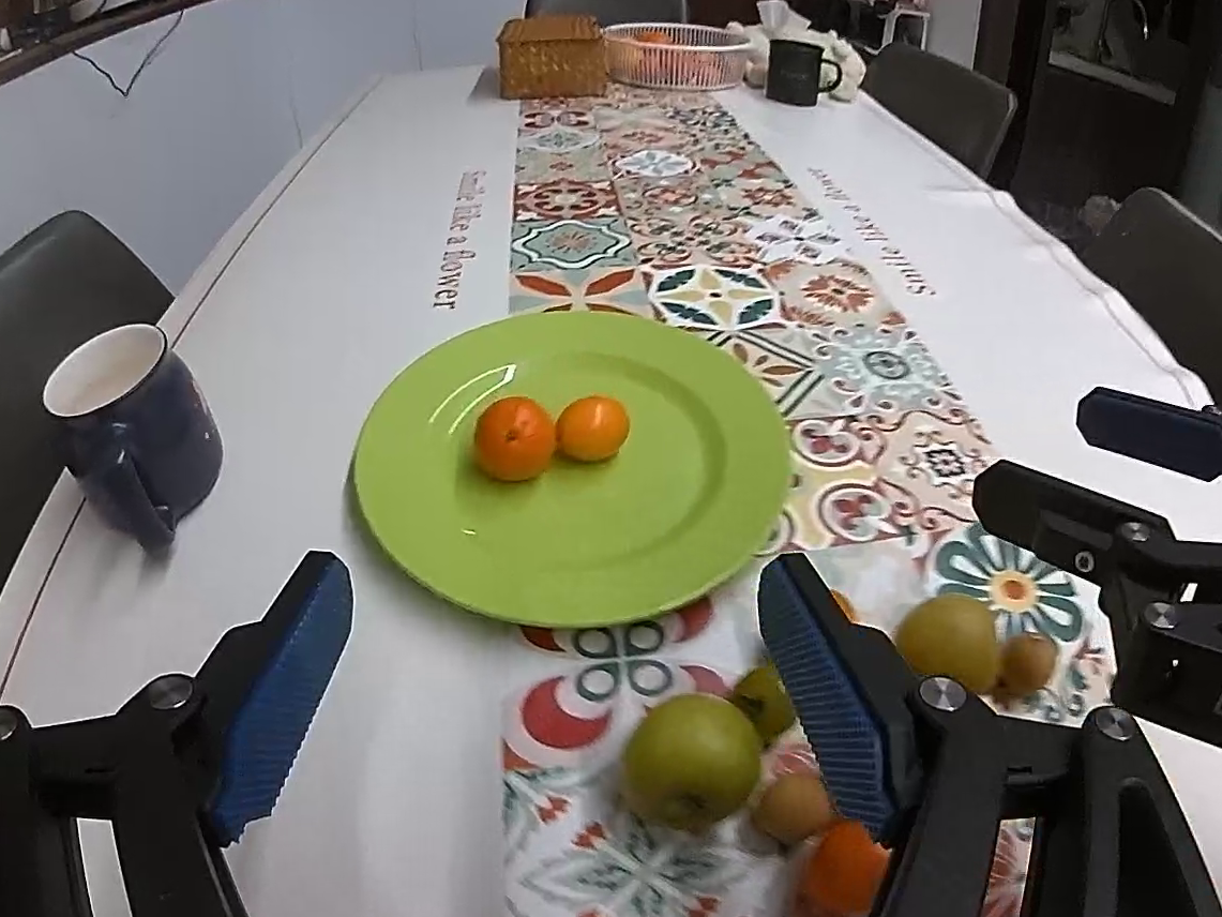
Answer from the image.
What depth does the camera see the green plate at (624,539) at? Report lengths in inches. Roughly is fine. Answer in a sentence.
The estimated depth of the green plate at (624,539) from the camera is 12 inches.

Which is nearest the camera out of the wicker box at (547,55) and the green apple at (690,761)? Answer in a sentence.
Between the wicker box at (547,55) and the green apple at (690,761), the one more in the foreground is the green apple.

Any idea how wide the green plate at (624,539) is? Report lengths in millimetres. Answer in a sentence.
To fit around the green plate at (624,539), the fingers should spread 215 millimetres.

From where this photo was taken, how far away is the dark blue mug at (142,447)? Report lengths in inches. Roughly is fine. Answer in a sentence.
The distance from the camera to the dark blue mug at (142,447) is 11 inches.

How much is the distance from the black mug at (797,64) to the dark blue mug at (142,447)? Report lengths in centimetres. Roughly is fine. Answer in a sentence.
The segment joining the black mug at (797,64) and the dark blue mug at (142,447) has a length of 96 centimetres.

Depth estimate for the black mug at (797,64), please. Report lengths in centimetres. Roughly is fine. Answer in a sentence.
Seen from the camera, the black mug at (797,64) lies at a depth of 86 centimetres.

